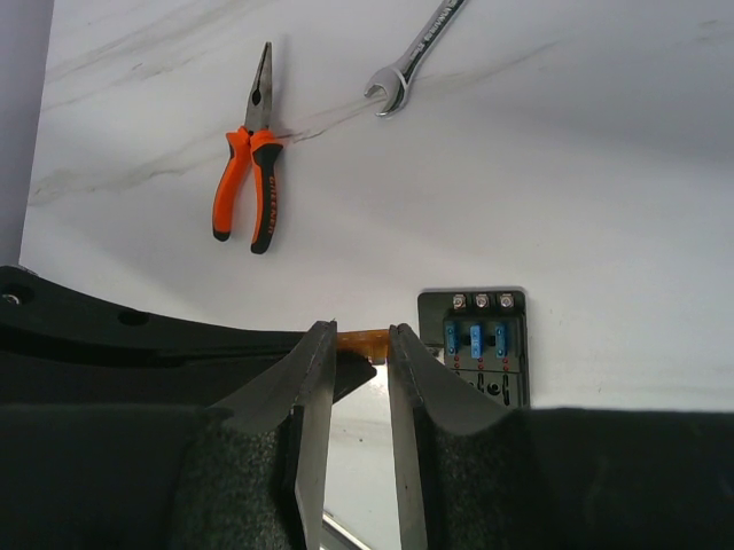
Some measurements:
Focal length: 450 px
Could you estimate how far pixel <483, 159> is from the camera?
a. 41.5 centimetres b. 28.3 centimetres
b.
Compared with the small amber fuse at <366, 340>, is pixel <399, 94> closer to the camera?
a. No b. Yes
a.
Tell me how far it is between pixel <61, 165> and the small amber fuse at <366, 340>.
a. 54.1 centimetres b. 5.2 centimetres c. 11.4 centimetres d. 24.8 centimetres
a.
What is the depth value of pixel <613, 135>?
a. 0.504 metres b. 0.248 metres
b.
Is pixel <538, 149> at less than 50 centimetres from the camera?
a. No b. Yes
b.
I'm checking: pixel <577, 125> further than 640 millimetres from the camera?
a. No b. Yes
a.
